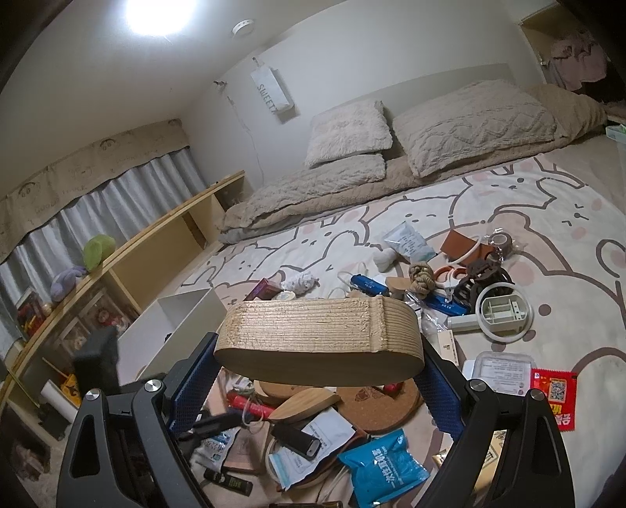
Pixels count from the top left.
point (272, 149) distance from lens - 127.2 cm.
distant one of point (338, 431), point (143, 332) - Point (143, 332).
farther one between point (413, 113) and point (340, 309) - Point (413, 113).
camera-to-point (380, 395) distance - 22.3 cm.
